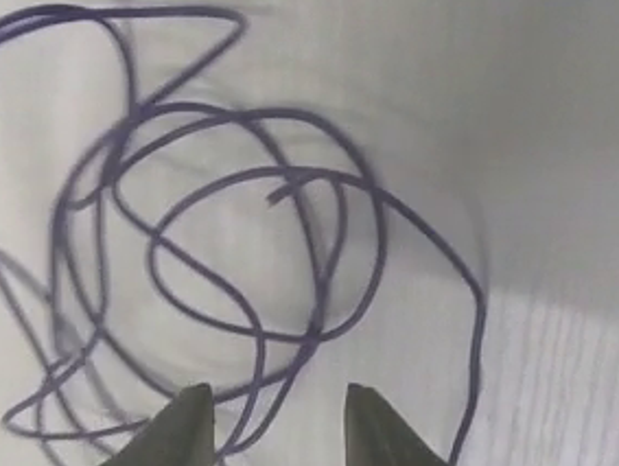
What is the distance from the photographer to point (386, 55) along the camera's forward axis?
163 millimetres

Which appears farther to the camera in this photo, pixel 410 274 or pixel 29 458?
pixel 29 458

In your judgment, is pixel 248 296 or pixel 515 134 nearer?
pixel 515 134

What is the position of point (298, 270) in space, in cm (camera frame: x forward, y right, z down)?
(18.7, -0.2, 0.8)

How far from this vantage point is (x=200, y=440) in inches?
4.74

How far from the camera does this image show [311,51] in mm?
168

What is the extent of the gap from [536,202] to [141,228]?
90 mm

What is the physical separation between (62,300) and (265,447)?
0.065 metres

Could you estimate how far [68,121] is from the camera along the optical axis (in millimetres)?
196

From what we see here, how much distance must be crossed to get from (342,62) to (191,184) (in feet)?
0.149

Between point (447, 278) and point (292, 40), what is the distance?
0.056 meters

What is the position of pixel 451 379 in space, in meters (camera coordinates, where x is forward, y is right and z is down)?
(0.183, 0.031, 0.032)

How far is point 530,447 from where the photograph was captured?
182 millimetres

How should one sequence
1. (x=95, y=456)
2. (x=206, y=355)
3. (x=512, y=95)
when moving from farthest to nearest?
(x=95, y=456) > (x=206, y=355) > (x=512, y=95)

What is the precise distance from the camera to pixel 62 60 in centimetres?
19.1

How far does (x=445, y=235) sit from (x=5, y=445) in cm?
15.6

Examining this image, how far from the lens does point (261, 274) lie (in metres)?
0.191

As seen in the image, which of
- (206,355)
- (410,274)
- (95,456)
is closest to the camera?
(410,274)

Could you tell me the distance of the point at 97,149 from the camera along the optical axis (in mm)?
196

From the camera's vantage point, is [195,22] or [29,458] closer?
[195,22]

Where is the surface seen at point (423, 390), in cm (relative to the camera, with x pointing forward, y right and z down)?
(18.7, 2.5, 3.5)

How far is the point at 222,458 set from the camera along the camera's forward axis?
0.714 feet

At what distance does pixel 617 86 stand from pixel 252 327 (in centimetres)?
9.4
